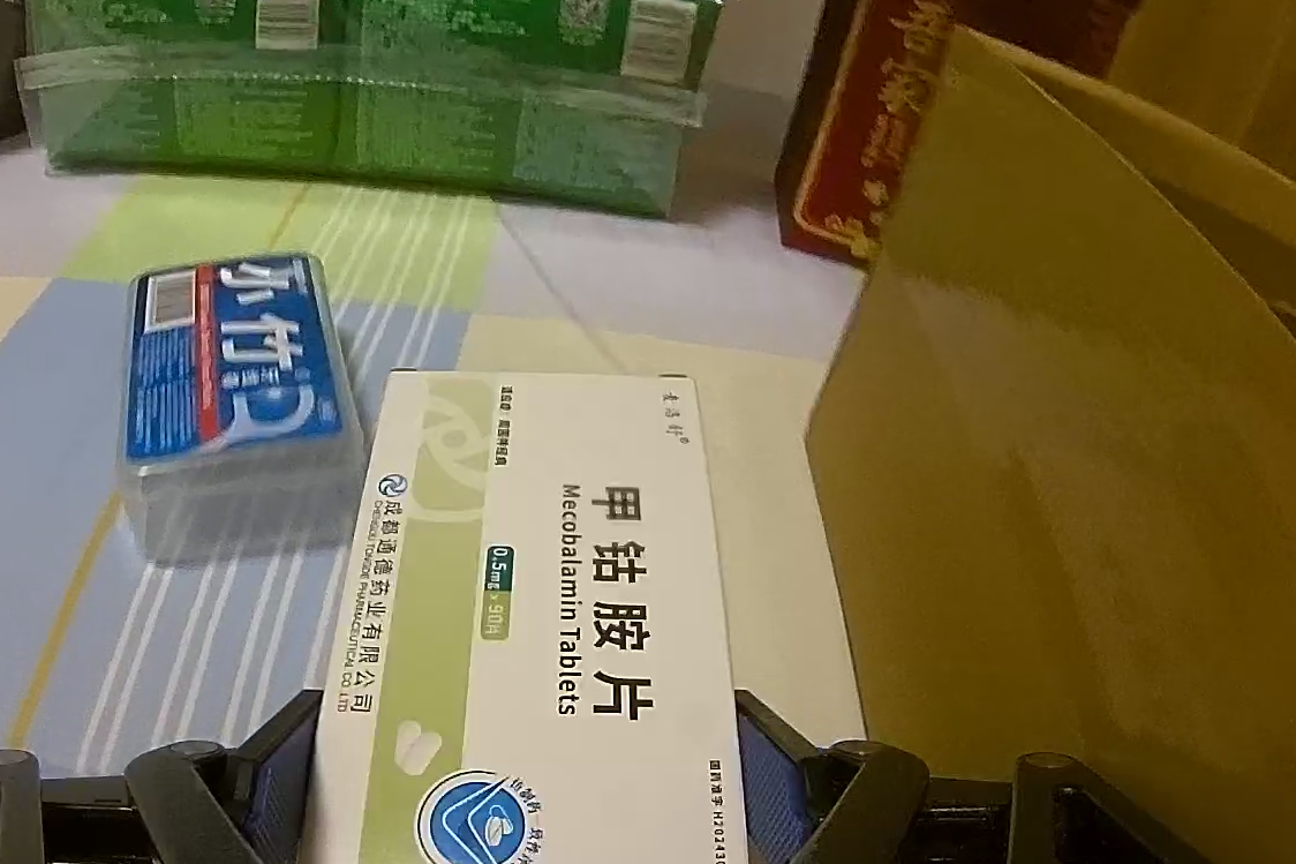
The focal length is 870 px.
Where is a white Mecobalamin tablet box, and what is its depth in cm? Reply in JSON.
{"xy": [529, 730], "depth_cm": 12.6}
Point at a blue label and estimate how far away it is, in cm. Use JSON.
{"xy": [228, 345], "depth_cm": 19.5}
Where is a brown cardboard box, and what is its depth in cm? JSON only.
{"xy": [1132, 423], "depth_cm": 9.7}
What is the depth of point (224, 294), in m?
0.209
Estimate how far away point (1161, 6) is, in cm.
38.8
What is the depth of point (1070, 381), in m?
0.114
